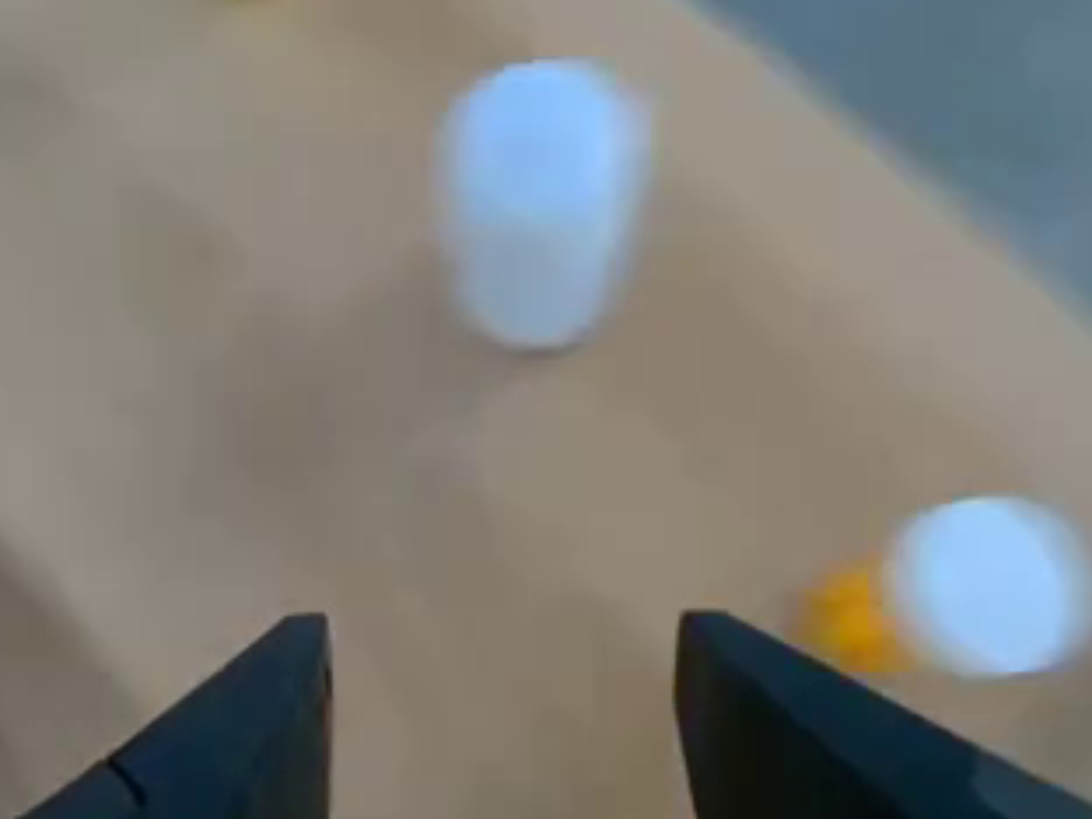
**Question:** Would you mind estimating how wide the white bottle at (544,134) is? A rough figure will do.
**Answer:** About 0.03 m

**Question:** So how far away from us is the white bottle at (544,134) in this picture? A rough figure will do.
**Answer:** About 0.19 m

